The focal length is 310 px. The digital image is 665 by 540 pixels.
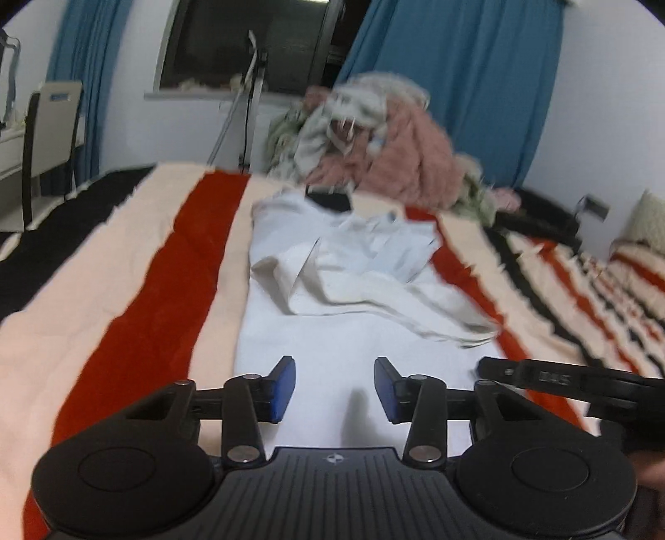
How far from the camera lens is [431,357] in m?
0.260

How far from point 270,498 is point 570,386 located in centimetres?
16.7

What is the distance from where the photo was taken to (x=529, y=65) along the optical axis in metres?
1.320

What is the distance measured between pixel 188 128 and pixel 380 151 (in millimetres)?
1038

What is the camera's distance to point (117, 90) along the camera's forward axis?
110.3 cm

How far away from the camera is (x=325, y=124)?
3.539ft

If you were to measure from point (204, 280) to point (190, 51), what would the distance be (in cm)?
169.9

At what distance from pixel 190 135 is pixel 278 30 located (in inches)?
30.19

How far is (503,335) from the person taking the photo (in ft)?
1.176

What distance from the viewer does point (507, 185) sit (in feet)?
6.068

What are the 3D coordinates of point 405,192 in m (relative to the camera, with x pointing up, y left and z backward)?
(0.361, -0.252, -1.079)

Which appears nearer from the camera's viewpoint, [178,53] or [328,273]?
[328,273]

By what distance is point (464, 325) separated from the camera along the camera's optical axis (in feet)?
0.985

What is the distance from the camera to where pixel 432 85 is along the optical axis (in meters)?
1.410

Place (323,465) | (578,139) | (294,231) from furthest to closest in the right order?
(578,139) → (294,231) → (323,465)

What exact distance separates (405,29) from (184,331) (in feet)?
5.835

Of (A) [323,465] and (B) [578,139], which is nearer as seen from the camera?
(A) [323,465]

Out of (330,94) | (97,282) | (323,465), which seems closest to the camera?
(323,465)

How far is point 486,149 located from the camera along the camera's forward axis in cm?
166.9

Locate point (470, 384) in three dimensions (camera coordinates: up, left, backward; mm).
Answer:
(-81, -116, -244)

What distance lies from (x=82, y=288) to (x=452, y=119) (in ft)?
6.188

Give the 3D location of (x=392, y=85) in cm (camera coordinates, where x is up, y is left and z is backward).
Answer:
(90.2, -24.8, -113.6)

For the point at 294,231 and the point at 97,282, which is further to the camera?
the point at 294,231
